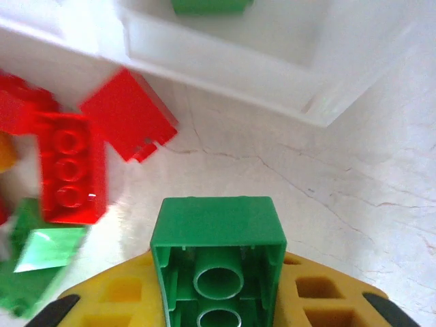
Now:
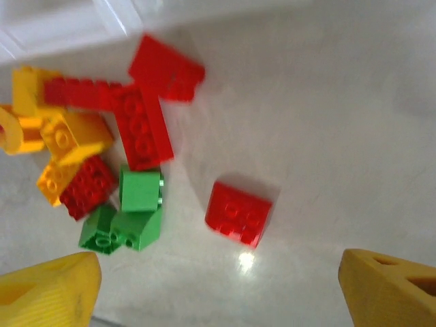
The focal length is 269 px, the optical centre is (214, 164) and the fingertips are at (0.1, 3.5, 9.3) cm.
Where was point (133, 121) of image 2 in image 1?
[65, 160]
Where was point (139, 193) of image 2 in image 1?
[45, 248]
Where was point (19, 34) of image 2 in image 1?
out of view
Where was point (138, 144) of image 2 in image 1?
[64, 191]
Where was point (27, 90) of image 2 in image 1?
out of view
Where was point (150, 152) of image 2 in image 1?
[79, 206]
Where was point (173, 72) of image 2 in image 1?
[149, 134]
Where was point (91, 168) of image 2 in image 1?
out of view
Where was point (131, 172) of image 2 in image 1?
[43, 224]
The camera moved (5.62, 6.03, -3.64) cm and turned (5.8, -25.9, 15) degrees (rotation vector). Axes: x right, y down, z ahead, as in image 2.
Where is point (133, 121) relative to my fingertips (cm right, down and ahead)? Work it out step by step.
Same point in image 1: (65, 160)
Lens distortion: small
With the camera's turn undone = (65, 160) rotated by (-5.8, 25.9, -15) degrees = (205, 206)
Shift in y = 206 - 121 = 85 px
Pixels from centre = 206 - 164 = 42 px
Depth = (focal length * move down - pixels from centre * move ahead) / shift = (269 * 6.03 - 42 * (-3.64)) / 85 = (1622.07 - (-152.88)) / 85 = 1774.95 / 85 = 20.9 cm
Right of the camera = (x - centre x) * depth / focal length = (133 - 214) * 20.9 / 269 = -6.3 cm
Down from the camera = (y - centre y) * depth / focal length = (121 - 164) * 20.9 / 269 = -3.3 cm
From the fingertips = (right, down, depth) - fingertips = (-6.3, -3.3, 20.9) - (0.1, 3.5, 9.3) = (-6.4, -6.8, 11.6) cm
Would closing now pinch that exact spot? no
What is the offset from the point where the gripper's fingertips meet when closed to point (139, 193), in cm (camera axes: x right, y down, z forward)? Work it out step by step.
Same point in image 1: (45, 248)
Lens distortion: small
With the camera's turn undone = (45, 248) rotated by (-5.8, 25.9, -15) degrees = (207, 288)
Shift in y = 288 - 193 = 95 px
Pixels from centre = 288 - 164 = 124 px
Depth = (focal length * move down - pixels from centre * move ahead) / shift = (269 * 6.03 - 124 * (-3.64)) / 95 = (1622.07 - (-451.36)) / 95 = 2073.43 / 95 = 21.8 cm
Right of the camera = (x - centre x) * depth / focal length = (139 - 214) * 21.8 / 269 = -6.1 cm
Down from the camera = (y - centre y) * depth / focal length = (193 - 164) * 21.8 / 269 = 2.4 cm
From the fingertips = (right, down, depth) - fingertips = (-6.1, 2.4, 21.8) - (0.1, 3.5, 9.3) = (-6.2, -1.1, 12.5) cm
Would closing now pinch that exact spot? no
